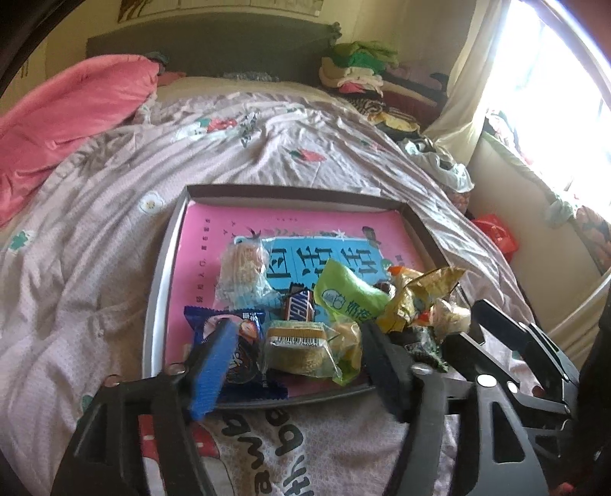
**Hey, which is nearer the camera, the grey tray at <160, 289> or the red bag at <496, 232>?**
The grey tray.

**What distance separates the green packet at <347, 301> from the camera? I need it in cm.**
Roughly 18.0 centimetres.

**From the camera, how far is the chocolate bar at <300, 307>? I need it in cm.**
Roughly 18.1 centimetres.

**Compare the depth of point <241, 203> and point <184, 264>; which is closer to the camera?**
Point <184, 264>.

